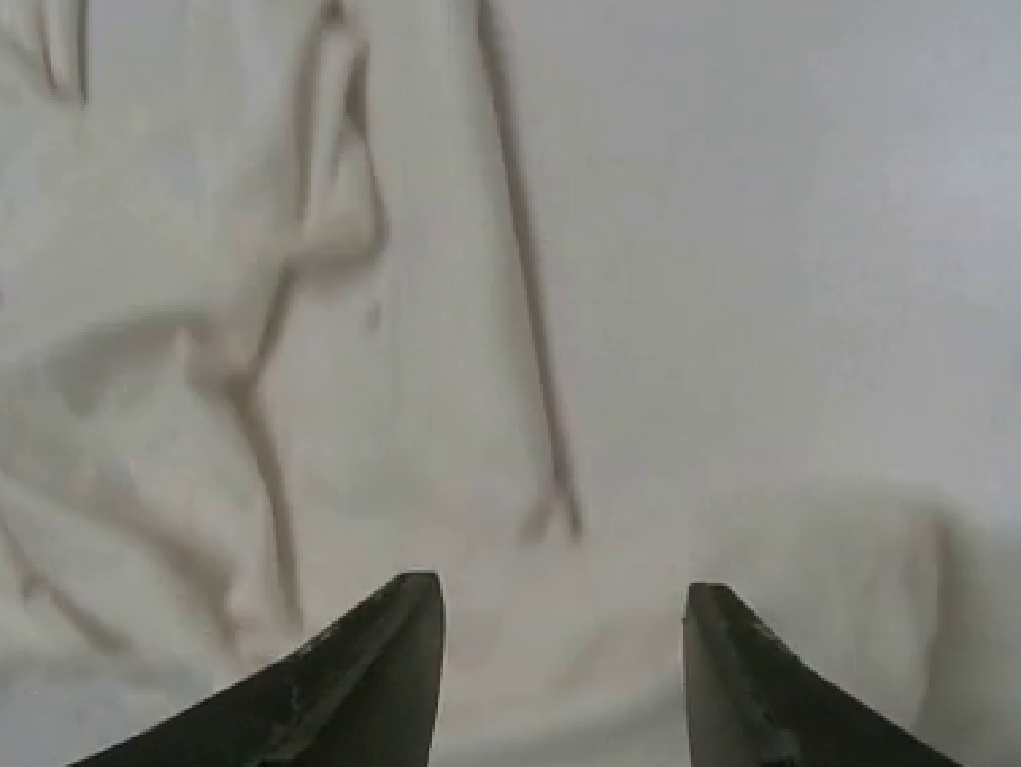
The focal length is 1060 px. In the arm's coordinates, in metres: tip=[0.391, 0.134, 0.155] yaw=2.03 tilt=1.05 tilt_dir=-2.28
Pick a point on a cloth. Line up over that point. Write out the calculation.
Cloth: at (144, 371)
Going straight down, the gripper lands at: (886, 582)
Gap right in the picture ~ -0.306 m
Gap up in the picture ~ 0.076 m
Picture right, in the arm's axes = (cos(yaw), sin(yaw)) = (cos(2.03), sin(2.03)) = (-0.443, 0.896)
Picture up, in the arm's axes = (-sin(yaw), cos(yaw)) = (-0.896, -0.443)
Move = gap right * picture right + gap up * picture up = -0.306 * (-0.443, 0.896) + 0.076 * (-0.896, -0.443) = (0.067, -0.308) m
New position = tip + move = (0.391, 0.134) + (0.067, -0.308) = (0.458, -0.174) m
Distance to move = sqrt(0.067**2 + (-0.308)**2) = 0.315 m
Lined up before the move (within 0.02 m)? 0.315 >= 0.02, so no
